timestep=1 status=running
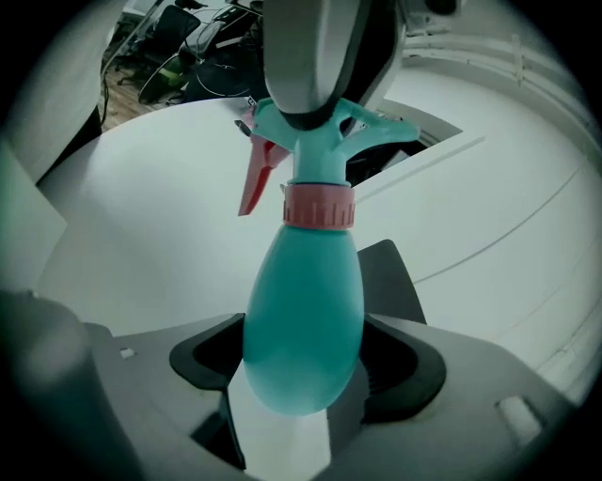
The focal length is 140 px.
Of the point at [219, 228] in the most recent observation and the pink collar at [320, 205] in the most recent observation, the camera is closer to the pink collar at [320, 205] in the most recent observation.
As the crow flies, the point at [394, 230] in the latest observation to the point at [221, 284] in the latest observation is 62 cm.
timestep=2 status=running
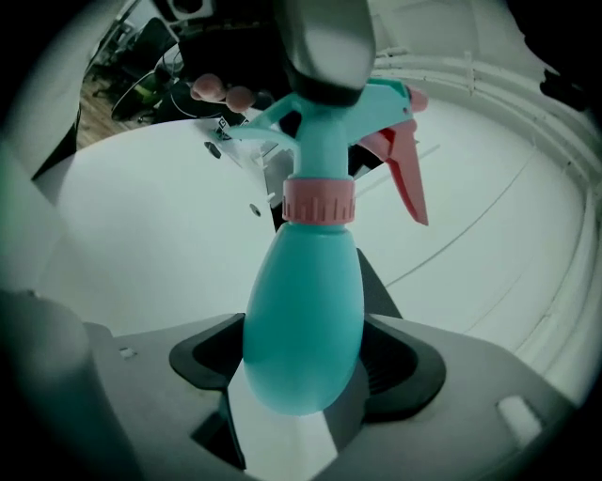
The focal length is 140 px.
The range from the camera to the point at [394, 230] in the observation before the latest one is 53 cm.
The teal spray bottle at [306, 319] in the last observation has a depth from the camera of 6 cm.
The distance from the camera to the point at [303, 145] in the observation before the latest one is 7 cm.
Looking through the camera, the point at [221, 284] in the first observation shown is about 20 cm away.
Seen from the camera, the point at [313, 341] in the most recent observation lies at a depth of 6 cm.
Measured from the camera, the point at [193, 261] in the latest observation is 22 cm away.
